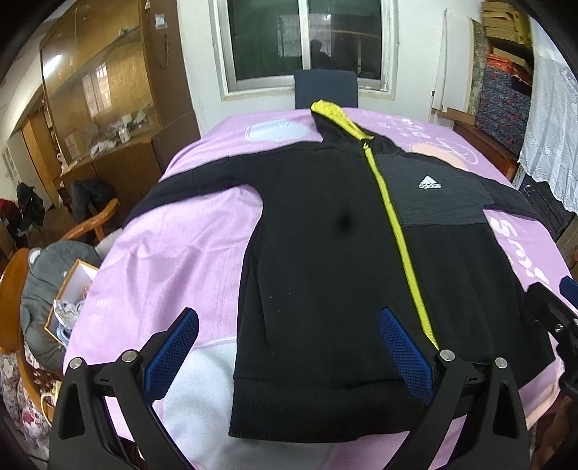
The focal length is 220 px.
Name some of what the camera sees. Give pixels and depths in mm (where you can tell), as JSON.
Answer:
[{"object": "black hooded jacket", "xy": [325, 260], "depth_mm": 231}, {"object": "purple-covered table", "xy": [173, 246], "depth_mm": 268}, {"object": "wooden cabinet", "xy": [108, 119]}]

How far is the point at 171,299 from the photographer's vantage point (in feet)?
0.677

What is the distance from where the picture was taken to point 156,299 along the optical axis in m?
0.200

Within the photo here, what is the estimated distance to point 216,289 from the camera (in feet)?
0.734

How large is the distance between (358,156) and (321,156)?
0.073 metres

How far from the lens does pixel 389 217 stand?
0.273 metres

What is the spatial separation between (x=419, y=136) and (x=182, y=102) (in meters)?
1.363

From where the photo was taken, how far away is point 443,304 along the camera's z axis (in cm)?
17.9

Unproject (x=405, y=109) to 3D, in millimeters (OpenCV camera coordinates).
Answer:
(789, -925, 1158)

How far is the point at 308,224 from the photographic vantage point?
0.887 feet

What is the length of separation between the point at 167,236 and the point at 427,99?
1.669m

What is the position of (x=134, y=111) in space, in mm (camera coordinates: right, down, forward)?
(-1168, -1009, 1139)

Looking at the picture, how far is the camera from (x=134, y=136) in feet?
3.228

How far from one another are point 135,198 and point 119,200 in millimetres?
157

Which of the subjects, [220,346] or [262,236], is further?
[262,236]

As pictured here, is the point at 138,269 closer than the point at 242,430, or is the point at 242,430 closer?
the point at 242,430

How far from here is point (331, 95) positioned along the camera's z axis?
1.119 meters
